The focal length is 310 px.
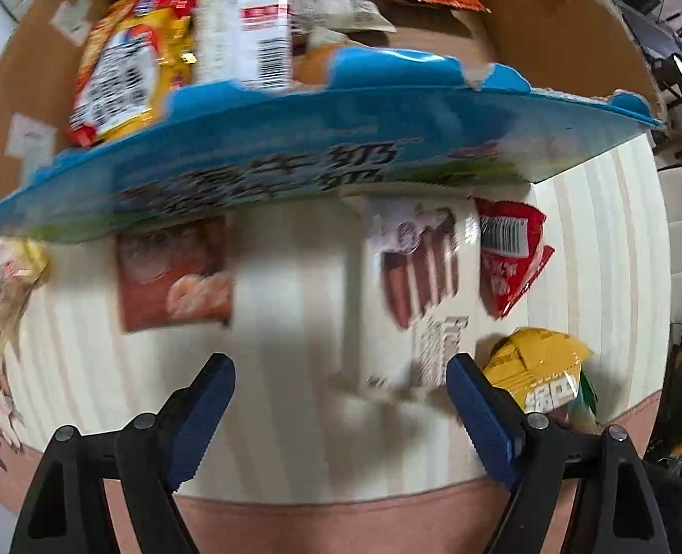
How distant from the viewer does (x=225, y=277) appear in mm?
168

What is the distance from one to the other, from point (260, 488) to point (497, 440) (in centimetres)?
17.3

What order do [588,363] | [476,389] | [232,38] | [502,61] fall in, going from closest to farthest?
[476,389] < [232,38] < [502,61] < [588,363]

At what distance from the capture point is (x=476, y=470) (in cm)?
17.3

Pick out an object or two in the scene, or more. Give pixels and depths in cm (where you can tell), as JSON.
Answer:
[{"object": "brown cookie packet", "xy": [173, 275], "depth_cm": 16.2}, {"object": "cardboard box", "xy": [316, 148]}, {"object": "red packet", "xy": [510, 256], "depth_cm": 14.6}, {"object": "pale packet", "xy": [11, 275]}, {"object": "white wafer pack", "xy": [417, 292], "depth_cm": 14.7}, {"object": "yellow packet", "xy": [535, 373], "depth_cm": 13.8}]

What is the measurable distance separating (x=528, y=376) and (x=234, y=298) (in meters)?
0.168

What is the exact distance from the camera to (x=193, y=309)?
162 millimetres

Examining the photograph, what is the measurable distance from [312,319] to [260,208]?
0.222 feet

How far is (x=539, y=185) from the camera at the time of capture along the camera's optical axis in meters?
0.170

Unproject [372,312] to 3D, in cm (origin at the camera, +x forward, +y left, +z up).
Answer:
(14.9, -1.5, -1.7)

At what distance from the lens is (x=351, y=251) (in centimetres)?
16.9

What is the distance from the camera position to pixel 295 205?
167mm

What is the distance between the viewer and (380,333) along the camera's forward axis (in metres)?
0.150

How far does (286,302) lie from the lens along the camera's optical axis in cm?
16.9

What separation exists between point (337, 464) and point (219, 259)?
0.144 m

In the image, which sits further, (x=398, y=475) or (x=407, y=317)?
(x=398, y=475)

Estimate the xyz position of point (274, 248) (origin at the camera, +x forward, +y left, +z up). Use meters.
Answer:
(0.169, 0.037, 0.016)

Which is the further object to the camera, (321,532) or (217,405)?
(321,532)
